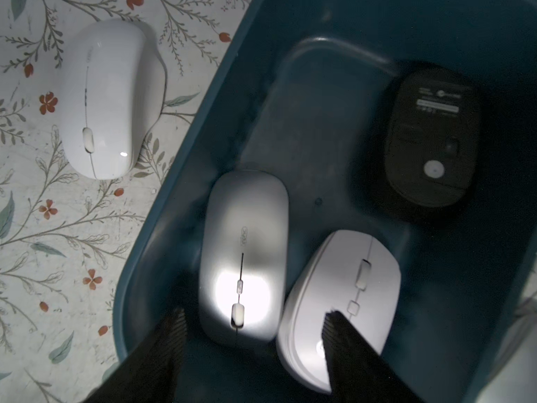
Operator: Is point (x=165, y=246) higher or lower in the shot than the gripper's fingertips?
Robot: Point (x=165, y=246) is higher in the shot.
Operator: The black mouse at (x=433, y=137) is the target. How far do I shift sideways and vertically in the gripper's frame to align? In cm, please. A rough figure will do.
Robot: It's 10 cm to the right and 5 cm up.
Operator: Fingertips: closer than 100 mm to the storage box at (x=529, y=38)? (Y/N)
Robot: N
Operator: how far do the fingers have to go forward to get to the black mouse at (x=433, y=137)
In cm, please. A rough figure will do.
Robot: It's 8 cm.
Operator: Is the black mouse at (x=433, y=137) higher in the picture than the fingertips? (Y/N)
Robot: Y.
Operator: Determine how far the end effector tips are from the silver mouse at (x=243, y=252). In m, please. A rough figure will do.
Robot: Roughly 0.06 m.
